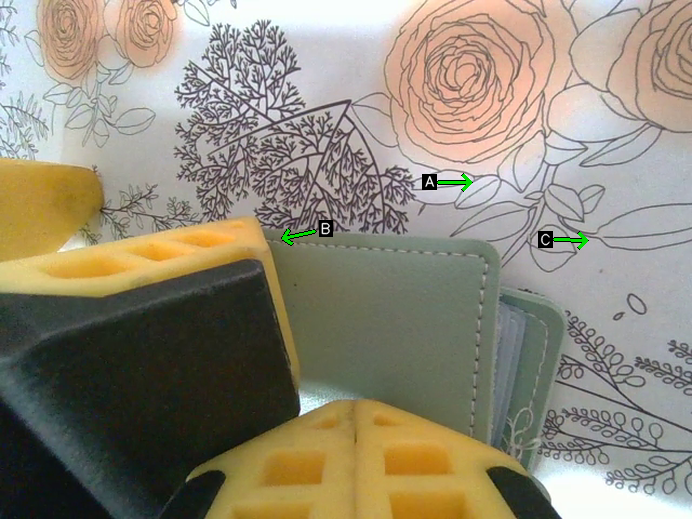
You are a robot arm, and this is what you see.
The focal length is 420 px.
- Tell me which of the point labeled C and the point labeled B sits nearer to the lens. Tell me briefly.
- Going with the point labeled C.
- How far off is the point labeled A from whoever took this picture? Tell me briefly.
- The camera is 9.5 centimeters from the point labeled A.
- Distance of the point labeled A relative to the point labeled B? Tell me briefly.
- I'd say 4.8 centimeters.
